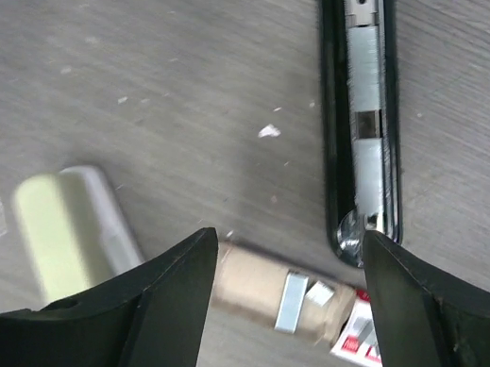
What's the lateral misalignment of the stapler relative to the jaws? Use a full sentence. Seen from the wrist camera, the stapler is offset from the fingertips by 3.1 centimeters right.
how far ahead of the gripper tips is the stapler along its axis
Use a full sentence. Along the tool axis, the stapler sits beyond the tool tip by 6.4 centimeters.
